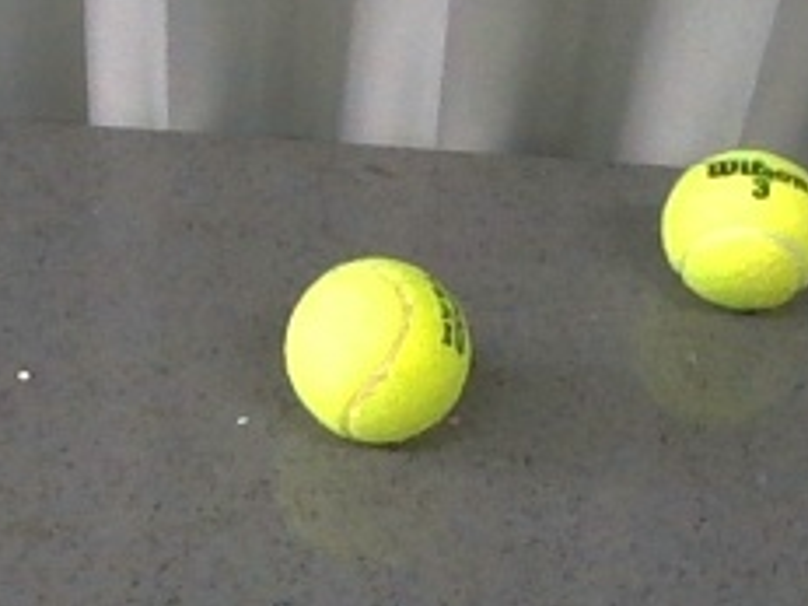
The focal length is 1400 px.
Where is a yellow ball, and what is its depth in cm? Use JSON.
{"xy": [746, 229], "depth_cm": 57.6}
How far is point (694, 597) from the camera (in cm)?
46.0
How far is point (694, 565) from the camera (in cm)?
47.3
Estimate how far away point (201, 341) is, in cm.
56.8
